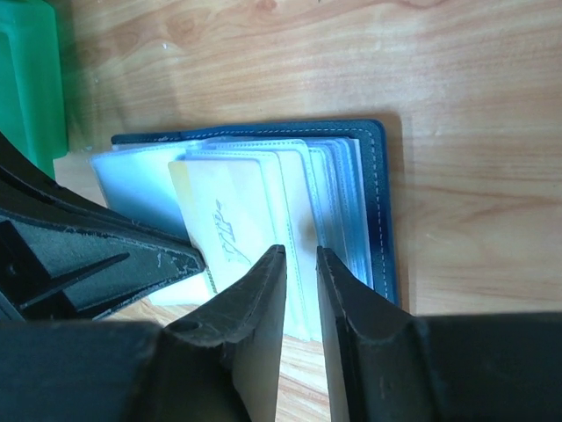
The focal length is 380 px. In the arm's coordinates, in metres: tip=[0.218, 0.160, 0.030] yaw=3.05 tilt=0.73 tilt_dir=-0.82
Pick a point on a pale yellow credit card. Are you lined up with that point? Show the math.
Pale yellow credit card: at (223, 211)
Spot straight below the gripper: (302, 246)
Gap right in the image ≈ -0.040 m
Gap up in the image ≈ 0.007 m
Image right, in the arm's axes = (cos(yaw), sin(yaw)) = (cos(3.05), sin(3.05)) = (-0.996, 0.091)
Image up, in the arm's axes = (-sin(yaw), cos(yaw)) = (-0.091, -0.996)
Move = gap right × image right + gap up × image up = -0.040 × (-0.996, 0.091) + 0.007 × (-0.091, -0.996) = (0.039, -0.011) m
Target = tip + move = (0.218, 0.160) + (0.039, -0.011) = (0.257, 0.149) m
Distance to move = √(0.039² + (-0.011)²) = 0.041 m
Lined up (within 0.02 m)? 0.041 ≥ 0.02, so no
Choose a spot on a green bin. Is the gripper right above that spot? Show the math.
Green bin: at (17, 70)
Spot straight below the gripper: (302, 246)
Gap right in the image ≈ -0.164 m
Gap up in the image ≈ 0.065 m
Image right, in the arm's axes = (cos(yaw), sin(yaw)) = (cos(3.05), sin(3.05)) = (-0.996, 0.091)
Image up, in the arm's axes = (-sin(yaw), cos(yaw)) = (-0.091, -0.996)
Move = gap right × image right + gap up × image up = -0.164 × (-0.996, 0.091) + 0.065 × (-0.091, -0.996) = (0.157, -0.080) m
Target = tip + move = (0.218, 0.160) + (0.157, -0.080) = (0.375, 0.080) m
Distance to move = √(0.157² + (-0.080)²) = 0.176 m
Lined up (within 0.02 m)? 0.176 ≥ 0.02, so no
